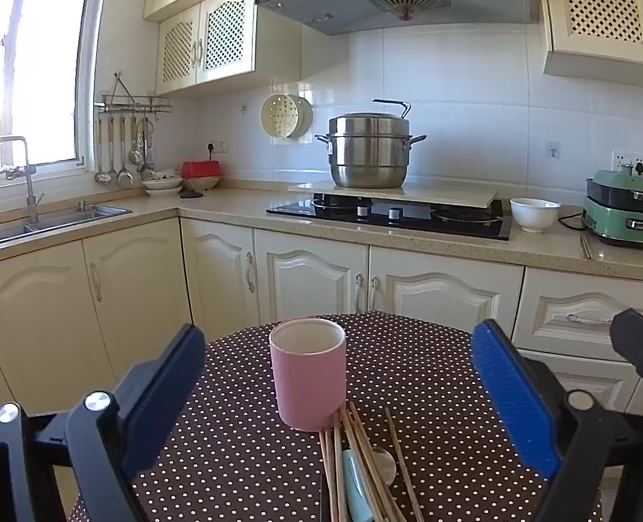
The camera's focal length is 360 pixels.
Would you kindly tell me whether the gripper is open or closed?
The gripper is open.
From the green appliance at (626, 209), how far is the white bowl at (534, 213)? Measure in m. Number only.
0.274
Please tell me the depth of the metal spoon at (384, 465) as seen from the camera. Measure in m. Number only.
0.314
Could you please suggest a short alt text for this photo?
Robot gripper in a cream kitchen
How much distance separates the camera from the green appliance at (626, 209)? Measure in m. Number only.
0.670
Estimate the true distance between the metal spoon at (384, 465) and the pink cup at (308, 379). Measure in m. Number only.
0.120
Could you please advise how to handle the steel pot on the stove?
Hold it by both side handles
